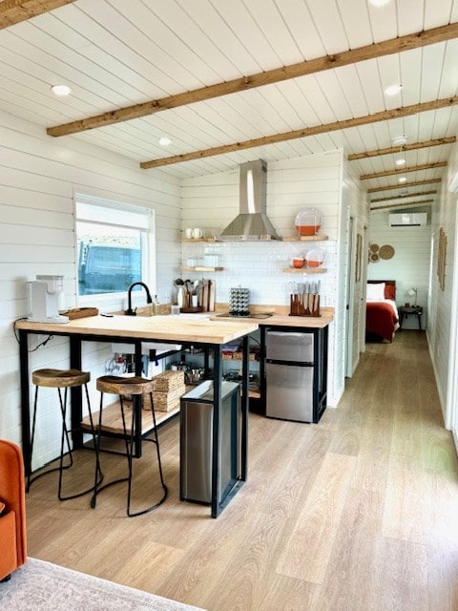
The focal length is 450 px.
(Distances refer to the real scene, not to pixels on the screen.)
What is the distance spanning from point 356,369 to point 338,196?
290 cm

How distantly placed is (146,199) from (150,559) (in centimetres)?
336

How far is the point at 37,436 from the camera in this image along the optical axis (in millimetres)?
3324

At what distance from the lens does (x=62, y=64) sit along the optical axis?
238 cm

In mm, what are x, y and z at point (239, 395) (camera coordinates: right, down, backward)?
(70, 627, -3146)

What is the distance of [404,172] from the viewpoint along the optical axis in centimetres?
613

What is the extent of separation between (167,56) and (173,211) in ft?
9.23

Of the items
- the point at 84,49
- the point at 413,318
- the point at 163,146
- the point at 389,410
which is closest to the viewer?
the point at 84,49

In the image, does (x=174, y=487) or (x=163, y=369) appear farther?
(x=163, y=369)

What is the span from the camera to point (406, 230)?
414 inches

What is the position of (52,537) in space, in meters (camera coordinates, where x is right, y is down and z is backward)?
(-0.97, 1.27, -2.48)

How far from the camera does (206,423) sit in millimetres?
2760

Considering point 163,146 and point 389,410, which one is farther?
point 389,410

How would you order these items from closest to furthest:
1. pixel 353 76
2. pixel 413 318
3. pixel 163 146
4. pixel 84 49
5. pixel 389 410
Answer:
pixel 84 49
pixel 353 76
pixel 163 146
pixel 389 410
pixel 413 318

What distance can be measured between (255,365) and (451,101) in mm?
3057

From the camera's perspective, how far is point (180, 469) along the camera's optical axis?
2.86 metres

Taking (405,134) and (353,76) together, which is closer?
(353,76)

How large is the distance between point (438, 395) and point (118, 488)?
3900 millimetres

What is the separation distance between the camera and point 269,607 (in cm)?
200

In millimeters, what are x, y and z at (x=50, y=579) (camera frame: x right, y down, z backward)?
(-843, 1292, -2133)

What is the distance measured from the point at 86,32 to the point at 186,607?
8.68 feet

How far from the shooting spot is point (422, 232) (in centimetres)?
1037

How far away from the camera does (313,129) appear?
393 cm
